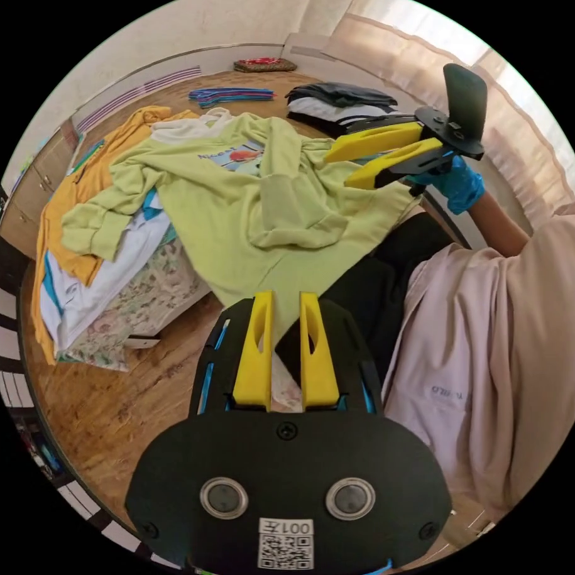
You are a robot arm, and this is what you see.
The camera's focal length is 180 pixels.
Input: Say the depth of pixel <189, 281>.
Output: 50.0 centimeters
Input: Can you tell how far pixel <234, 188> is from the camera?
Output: 31.5 centimeters
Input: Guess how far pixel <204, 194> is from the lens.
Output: 30.4 centimeters
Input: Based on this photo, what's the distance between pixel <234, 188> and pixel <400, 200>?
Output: 34.7 centimeters
